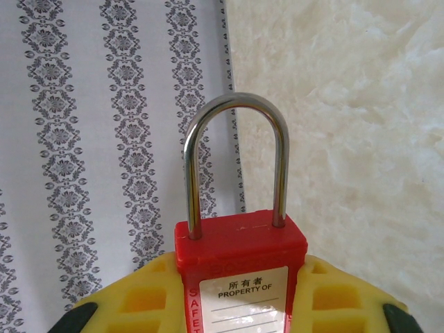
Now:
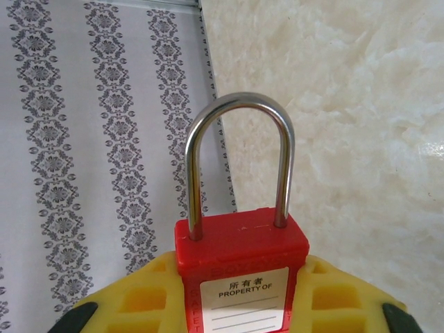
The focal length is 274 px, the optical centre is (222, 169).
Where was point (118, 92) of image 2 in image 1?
[128, 63]
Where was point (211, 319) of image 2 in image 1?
on the gripper
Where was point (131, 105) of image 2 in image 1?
[141, 78]
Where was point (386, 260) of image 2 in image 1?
[397, 269]
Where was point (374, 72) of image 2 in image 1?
[413, 70]
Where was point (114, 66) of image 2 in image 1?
[125, 34]
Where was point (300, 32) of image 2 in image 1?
[332, 15]
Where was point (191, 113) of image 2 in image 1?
[203, 90]
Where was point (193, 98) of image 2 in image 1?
[206, 74]
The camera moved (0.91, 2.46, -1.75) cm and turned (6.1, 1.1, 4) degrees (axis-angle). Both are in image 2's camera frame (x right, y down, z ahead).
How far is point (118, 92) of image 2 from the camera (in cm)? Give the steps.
Match in image 1: (128, 63)
Lens distortion: small
With the camera's turn undone = (128, 63) rotated by (-6.1, -1.1, -4) degrees = (119, 101)
Shift in y = 101 - 92 = 9 px, too small to triangulate
Depth ≈ 59.1 cm
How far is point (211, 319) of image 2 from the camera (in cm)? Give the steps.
Match in image 1: it moves with the camera, so can't triangulate
Depth ≈ 5.7 cm
